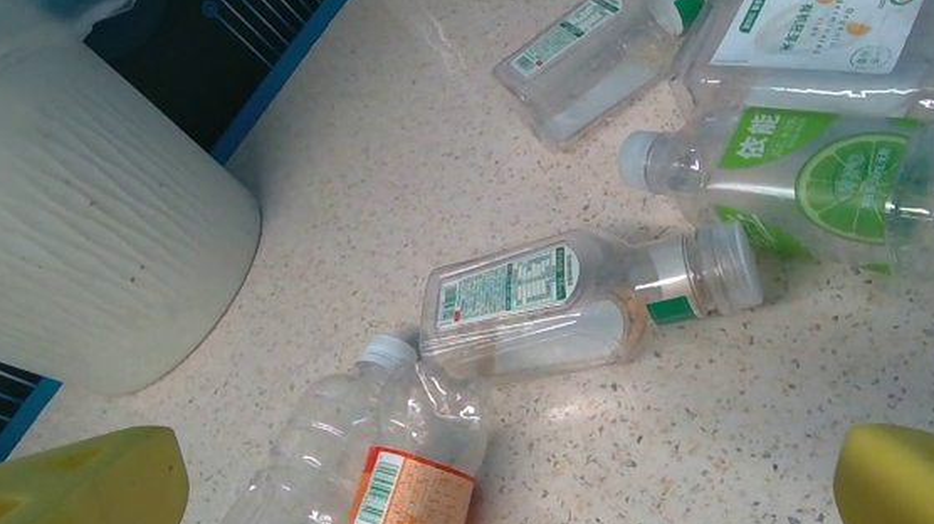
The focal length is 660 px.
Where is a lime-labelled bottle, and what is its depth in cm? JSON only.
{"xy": [849, 190], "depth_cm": 25.9}
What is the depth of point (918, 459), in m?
0.077
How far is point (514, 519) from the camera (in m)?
0.311
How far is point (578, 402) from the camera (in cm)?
32.9
